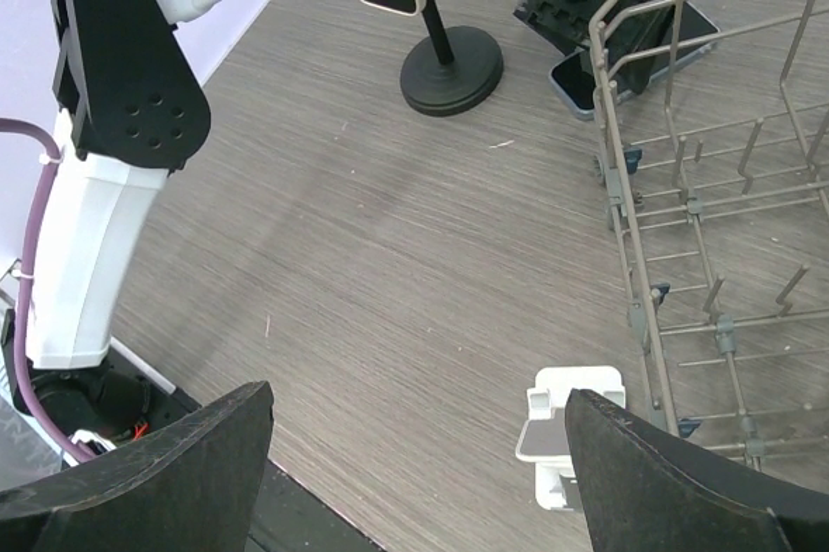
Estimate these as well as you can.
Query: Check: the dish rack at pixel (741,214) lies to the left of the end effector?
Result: no
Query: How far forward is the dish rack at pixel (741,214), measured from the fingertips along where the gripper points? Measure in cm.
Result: 28.3
